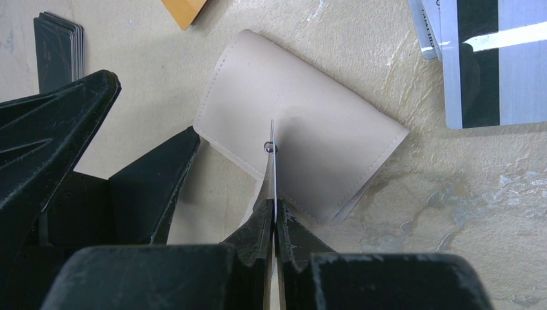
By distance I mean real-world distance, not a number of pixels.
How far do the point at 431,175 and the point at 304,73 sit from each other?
3.31 inches

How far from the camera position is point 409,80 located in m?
0.14

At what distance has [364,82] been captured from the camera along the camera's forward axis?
0.478ft

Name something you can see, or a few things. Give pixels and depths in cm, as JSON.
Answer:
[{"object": "beige card holder", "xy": [309, 145], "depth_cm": 15.3}]

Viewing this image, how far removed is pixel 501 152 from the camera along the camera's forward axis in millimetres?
126

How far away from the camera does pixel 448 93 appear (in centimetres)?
11.6

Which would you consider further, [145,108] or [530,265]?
[145,108]

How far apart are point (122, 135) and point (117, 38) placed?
0.263 feet

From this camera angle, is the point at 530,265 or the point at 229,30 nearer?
the point at 530,265

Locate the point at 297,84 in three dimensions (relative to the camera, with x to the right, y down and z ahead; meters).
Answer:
(0.010, -0.039, 0.150)

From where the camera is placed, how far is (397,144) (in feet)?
0.45

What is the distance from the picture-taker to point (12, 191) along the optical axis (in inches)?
4.22

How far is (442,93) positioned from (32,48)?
363 millimetres

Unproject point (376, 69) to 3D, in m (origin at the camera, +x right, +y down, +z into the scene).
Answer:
(0.049, -0.045, 0.141)

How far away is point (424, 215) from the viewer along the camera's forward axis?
149 millimetres

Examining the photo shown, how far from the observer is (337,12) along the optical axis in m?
0.14

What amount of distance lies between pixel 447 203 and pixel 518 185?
30 millimetres

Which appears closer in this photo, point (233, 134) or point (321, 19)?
point (321, 19)
